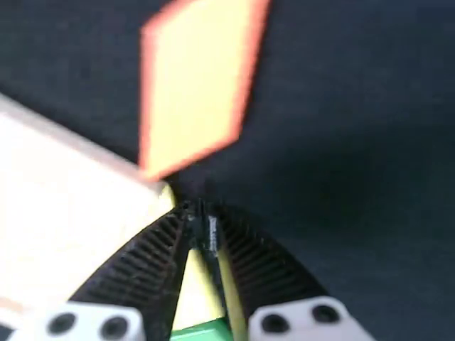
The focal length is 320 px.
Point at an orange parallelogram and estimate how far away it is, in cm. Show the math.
Pixel: (195, 85)
Endpoints: (140, 89), (249, 91)
Apparent span = √((249 − 140)² + (91 − 89)²) = 109 px
Physical span ≈ 3.5 cm
Distance from the camera = focal length × physical span ÷ apparent span = 320 × 3.5 ÷ 109 = 10.3 cm
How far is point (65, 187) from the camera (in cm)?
12.3
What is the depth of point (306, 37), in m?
0.092
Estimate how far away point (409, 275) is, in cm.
13.9
